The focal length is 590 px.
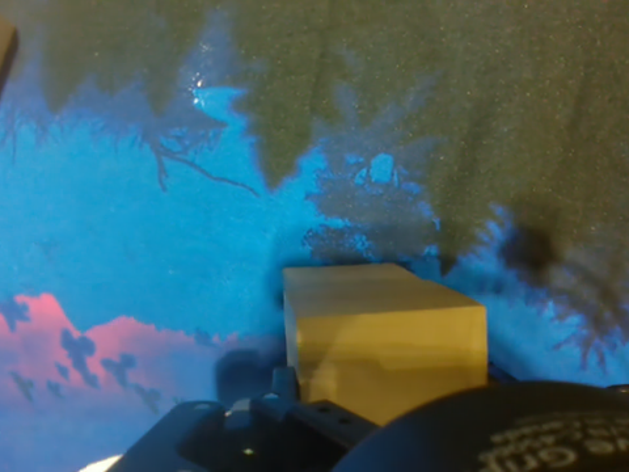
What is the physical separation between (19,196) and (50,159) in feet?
0.076

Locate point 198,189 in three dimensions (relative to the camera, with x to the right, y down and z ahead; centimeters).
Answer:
(-5.7, -2.3, 28.9)

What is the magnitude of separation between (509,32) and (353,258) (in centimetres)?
13.6

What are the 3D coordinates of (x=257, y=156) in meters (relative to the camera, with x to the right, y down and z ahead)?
(-0.028, -0.039, 0.290)

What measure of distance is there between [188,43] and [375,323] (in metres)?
0.171

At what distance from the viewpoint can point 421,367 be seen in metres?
0.188

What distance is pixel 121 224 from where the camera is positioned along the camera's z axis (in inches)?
11.25

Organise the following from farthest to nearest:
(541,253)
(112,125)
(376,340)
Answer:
(541,253)
(112,125)
(376,340)

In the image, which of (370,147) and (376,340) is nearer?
(376,340)

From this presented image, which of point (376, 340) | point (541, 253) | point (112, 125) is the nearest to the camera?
point (376, 340)

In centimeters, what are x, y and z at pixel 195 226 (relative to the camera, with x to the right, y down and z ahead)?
(-5.9, -0.5, 29.0)

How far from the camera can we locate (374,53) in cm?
29.2

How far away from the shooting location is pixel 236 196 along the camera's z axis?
0.291m

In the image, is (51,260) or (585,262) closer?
(51,260)

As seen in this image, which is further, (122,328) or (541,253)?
(541,253)

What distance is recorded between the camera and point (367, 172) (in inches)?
11.73

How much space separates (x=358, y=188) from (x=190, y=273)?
9.4 cm

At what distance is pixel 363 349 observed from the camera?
7.33 inches

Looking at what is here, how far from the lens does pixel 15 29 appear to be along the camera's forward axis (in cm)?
27.0

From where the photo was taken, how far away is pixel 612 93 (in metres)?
0.310

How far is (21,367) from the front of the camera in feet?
0.940

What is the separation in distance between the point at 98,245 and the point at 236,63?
0.111 meters

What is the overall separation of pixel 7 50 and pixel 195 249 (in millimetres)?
127
